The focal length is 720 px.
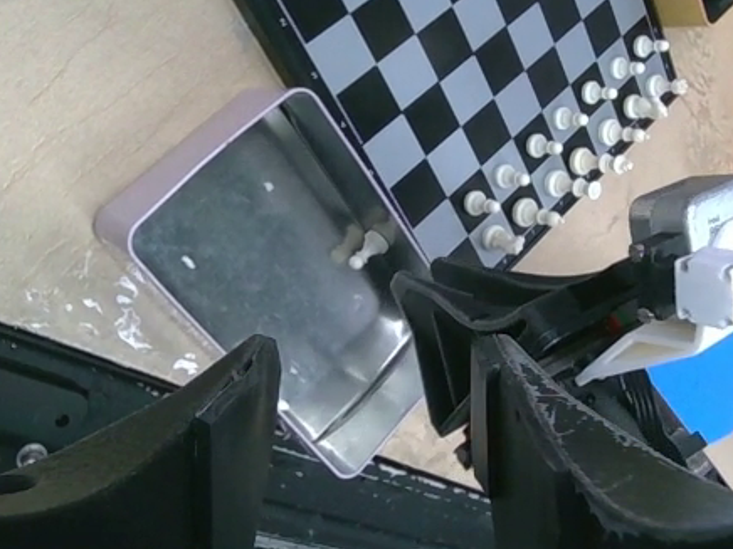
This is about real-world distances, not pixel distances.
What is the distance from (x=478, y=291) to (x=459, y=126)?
0.142 meters

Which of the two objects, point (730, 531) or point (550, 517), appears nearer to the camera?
point (730, 531)

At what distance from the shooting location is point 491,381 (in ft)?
0.403

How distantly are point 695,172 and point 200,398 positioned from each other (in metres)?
0.600

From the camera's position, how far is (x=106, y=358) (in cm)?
37.3

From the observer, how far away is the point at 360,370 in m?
0.453

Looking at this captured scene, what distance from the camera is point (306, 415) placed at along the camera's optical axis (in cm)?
43.8

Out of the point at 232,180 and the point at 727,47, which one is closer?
the point at 232,180

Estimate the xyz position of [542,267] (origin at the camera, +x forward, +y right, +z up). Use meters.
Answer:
(0.528, 0.131, 0.005)

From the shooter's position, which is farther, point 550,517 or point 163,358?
point 163,358

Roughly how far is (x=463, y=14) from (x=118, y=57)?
19.7cm

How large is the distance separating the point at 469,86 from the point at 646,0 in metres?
0.179

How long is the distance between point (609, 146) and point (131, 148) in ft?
1.093

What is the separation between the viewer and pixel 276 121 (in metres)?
0.386

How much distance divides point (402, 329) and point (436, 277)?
0.347ft

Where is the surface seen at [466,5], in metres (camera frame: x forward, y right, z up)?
(0.418, 0.060, 0.160)

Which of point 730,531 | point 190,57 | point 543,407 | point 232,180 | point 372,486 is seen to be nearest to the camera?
point 730,531

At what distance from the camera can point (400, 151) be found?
418mm

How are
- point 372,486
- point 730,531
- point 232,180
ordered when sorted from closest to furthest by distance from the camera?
1. point 730,531
2. point 232,180
3. point 372,486

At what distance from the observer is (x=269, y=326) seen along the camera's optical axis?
16.25 inches

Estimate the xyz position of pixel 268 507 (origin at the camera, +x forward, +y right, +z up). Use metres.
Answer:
(0.439, -0.057, -0.137)

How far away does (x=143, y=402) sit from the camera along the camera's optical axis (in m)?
0.383

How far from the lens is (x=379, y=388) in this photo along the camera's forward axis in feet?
1.460
